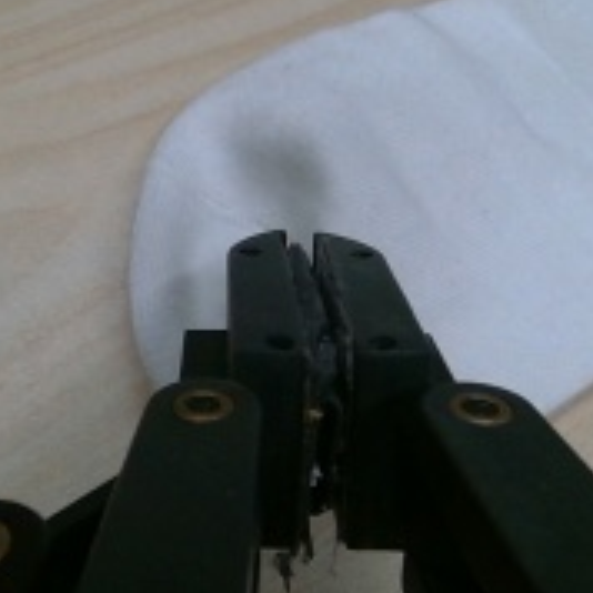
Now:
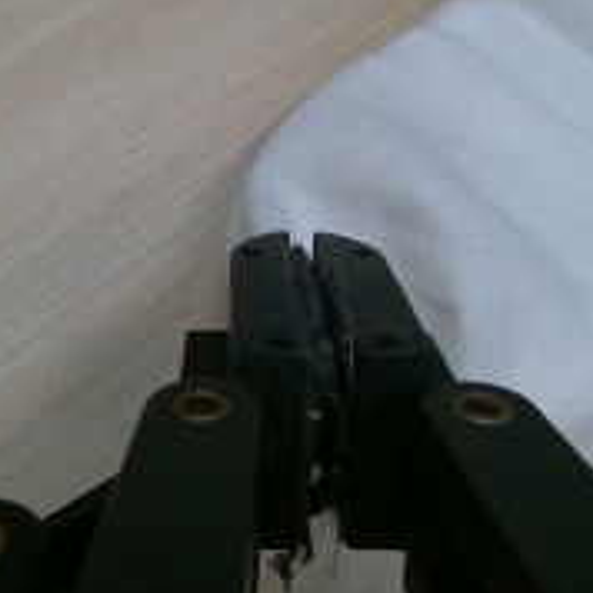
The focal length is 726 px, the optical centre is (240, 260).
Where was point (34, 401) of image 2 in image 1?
out of view
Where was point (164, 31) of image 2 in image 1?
hidden
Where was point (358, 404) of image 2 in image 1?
on the gripper
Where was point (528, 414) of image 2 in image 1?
on the gripper
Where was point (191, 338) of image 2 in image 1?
on the gripper
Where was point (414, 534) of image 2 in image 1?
on the gripper
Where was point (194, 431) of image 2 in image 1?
on the gripper
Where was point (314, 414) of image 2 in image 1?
on the gripper
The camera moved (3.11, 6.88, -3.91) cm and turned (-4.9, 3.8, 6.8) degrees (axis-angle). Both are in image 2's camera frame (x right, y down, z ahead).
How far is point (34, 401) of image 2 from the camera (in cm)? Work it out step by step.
Match in image 1: out of view, so can't triangulate
Depth ≈ 11.9 cm
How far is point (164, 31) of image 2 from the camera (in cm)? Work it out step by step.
Match in image 1: hidden, so can't triangulate
Depth ≈ 15.2 cm
